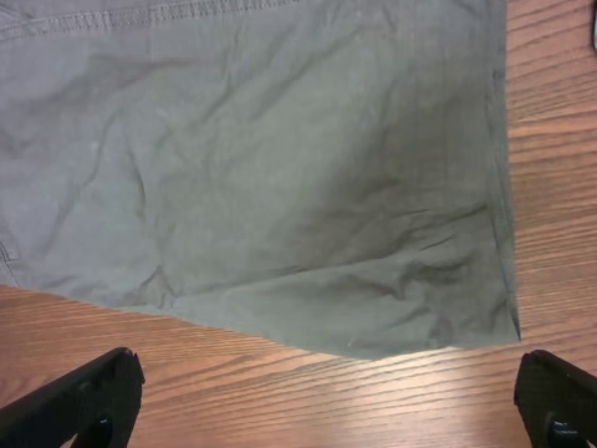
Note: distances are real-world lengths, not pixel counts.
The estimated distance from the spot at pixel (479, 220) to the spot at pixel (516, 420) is 188 mm.
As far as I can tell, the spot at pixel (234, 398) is 403 mm from the camera.
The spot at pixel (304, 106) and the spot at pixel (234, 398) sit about 287 mm from each other.
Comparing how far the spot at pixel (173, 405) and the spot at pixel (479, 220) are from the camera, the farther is the spot at pixel (173, 405).
